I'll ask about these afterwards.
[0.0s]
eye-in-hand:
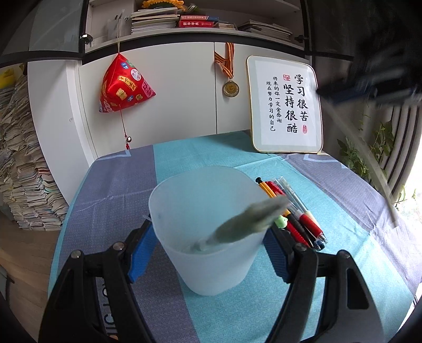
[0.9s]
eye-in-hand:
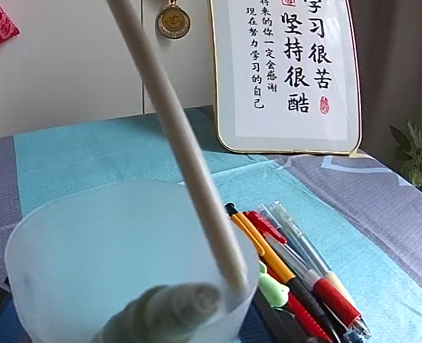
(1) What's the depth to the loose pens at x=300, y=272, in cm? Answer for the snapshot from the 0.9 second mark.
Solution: 20.3 cm
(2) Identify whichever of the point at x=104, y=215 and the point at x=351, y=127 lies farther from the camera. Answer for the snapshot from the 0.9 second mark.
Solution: The point at x=351, y=127
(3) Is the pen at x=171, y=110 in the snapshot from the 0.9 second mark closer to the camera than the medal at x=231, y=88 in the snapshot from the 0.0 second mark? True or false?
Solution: True
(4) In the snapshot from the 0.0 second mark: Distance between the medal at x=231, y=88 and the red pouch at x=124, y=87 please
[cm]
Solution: 39.1 cm
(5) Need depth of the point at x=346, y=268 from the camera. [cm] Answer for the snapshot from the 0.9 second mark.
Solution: 22.4 cm
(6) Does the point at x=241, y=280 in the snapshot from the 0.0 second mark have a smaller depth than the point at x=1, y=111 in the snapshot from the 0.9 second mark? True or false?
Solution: True
